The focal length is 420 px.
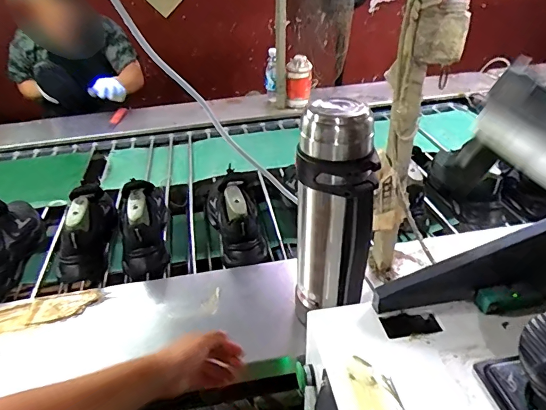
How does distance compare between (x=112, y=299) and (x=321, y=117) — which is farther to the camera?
(x=112, y=299)

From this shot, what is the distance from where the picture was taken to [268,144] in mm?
1540

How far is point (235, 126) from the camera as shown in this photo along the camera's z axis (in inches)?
60.02

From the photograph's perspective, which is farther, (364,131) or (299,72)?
(299,72)

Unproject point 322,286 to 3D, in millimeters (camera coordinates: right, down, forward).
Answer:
(84, 138, 720)

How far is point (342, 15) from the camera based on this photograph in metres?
1.842

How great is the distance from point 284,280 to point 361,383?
320 mm

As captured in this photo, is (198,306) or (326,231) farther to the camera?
(198,306)

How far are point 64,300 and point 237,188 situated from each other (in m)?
0.424

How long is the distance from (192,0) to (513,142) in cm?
214.5

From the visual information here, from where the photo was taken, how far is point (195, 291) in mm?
834

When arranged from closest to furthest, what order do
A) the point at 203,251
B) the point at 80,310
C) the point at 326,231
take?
the point at 326,231
the point at 80,310
the point at 203,251

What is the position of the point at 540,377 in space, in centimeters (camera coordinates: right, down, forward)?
(26.3, 16.9, 43.2)

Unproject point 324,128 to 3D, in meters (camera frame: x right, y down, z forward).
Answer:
(0.071, -0.105, 0.578)

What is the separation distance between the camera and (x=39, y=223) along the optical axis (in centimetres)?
102.8

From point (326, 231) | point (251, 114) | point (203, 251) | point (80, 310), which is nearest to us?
point (326, 231)

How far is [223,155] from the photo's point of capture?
4.710 feet

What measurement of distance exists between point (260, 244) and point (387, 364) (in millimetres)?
446

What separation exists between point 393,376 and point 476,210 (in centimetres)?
64.8

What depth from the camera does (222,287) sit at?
2.743 feet

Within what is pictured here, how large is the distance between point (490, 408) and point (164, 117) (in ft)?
4.270

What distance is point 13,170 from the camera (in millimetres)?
1290

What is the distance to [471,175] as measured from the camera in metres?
1.016
